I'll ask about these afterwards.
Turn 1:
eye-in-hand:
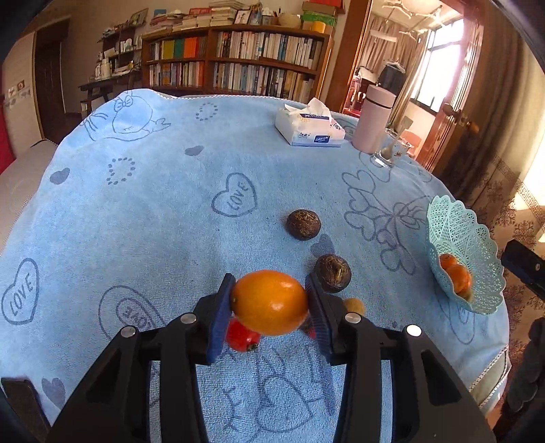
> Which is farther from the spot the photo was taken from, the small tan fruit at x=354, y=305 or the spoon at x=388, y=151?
the spoon
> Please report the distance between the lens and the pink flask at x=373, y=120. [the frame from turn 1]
37.5cm
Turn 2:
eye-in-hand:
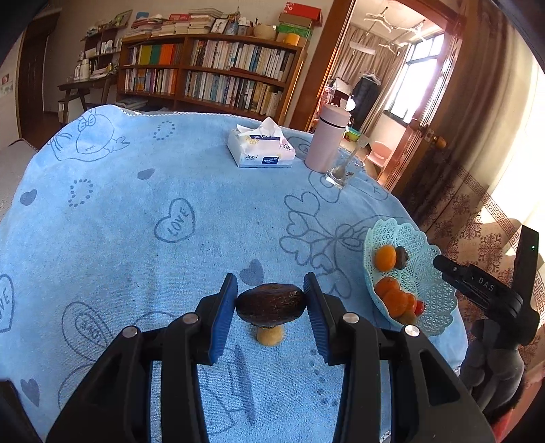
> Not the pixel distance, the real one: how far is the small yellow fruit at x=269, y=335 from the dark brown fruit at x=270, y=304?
10.5cm
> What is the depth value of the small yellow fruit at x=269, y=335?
18.8cm
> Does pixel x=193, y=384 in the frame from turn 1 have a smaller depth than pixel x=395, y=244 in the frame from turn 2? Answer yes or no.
yes
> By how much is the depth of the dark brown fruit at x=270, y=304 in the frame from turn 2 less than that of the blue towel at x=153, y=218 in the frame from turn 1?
11.0cm
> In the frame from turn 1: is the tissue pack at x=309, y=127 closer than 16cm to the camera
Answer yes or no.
no
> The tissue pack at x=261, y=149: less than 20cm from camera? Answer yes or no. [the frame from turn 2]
no
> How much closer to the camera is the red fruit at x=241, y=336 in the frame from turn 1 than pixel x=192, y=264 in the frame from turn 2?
9.6cm
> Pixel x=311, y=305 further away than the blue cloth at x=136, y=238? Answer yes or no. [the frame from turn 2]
no
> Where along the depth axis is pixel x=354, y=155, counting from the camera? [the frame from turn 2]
46.0cm
